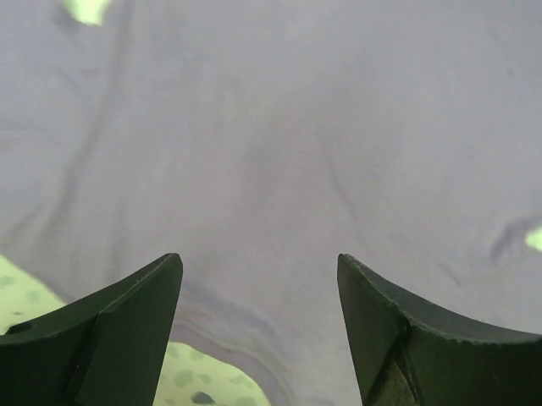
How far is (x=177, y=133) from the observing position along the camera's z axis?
0.989 ft

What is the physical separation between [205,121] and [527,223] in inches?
13.35

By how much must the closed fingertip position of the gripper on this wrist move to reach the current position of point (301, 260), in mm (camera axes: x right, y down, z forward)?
(32, 28, 169)

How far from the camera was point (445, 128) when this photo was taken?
324 millimetres

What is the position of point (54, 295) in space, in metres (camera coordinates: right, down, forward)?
(-0.203, 0.082, 0.299)

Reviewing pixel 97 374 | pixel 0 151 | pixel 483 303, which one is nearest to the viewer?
pixel 97 374

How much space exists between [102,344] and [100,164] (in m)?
0.257

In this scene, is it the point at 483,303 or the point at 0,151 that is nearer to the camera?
the point at 0,151

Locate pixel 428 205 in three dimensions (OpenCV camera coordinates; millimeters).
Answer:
(150, 0, 326)

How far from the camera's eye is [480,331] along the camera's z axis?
2.60 inches

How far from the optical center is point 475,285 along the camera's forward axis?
1.096 feet

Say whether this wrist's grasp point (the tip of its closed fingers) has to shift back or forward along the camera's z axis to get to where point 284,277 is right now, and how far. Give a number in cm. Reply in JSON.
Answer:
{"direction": "forward", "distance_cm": 16.8}

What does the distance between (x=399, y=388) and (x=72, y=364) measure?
0.073 metres

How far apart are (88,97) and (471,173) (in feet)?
1.218

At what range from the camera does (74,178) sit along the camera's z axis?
295mm

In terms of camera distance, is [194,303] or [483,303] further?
[483,303]

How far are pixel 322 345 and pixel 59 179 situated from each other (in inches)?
11.44

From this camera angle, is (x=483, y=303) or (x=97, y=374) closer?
(x=97, y=374)

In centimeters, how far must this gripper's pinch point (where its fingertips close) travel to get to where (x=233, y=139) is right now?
18.2

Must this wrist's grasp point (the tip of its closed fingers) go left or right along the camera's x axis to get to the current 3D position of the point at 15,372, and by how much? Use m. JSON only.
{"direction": "left", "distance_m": 0.034}

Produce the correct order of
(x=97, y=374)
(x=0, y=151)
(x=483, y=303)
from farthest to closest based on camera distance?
(x=483, y=303), (x=0, y=151), (x=97, y=374)

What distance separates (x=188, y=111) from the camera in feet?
0.989

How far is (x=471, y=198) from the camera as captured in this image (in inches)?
12.96

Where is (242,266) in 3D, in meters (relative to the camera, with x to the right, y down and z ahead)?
(-0.032, 0.058, 0.313)

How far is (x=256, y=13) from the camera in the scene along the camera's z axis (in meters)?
0.302

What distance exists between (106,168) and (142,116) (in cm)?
5.8

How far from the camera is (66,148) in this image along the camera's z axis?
0.963 feet
